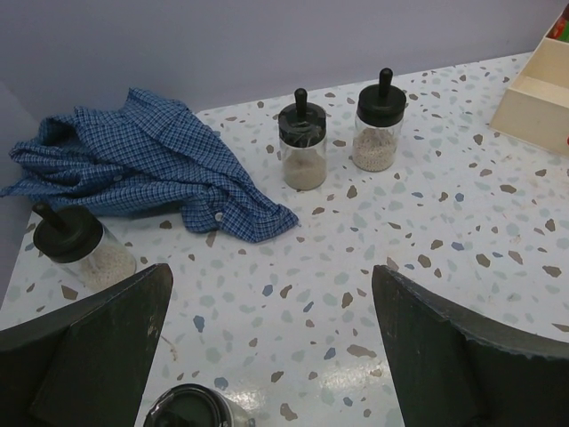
### The spot at pixel x=124, y=205 from the spot at pixel x=295, y=334, distance in millimeters? Number only.
276

### The spot at pixel x=377, y=51 from the spot at pixel x=78, y=403, distance in millimeters? Number only.
685

### The spot at pixel x=81, y=180 from the spot at pixel x=439, y=347, distance in millimeters? Number only.
508

### For the spot at pixel x=447, y=219 and the spot at pixel x=377, y=51, whose distance to the camera is larger?
spot at pixel x=377, y=51

### The spot at pixel x=78, y=403: less than 200 millimetres from camera? (yes/no)
Yes.

### Given the spot at pixel x=439, y=347 and the spot at pixel x=124, y=205, return the one closer to the camera.
spot at pixel x=439, y=347

### What's the additional depth of the spot at pixel x=81, y=180 compared with the spot at pixel x=295, y=334 in millimeters? Number only.
78

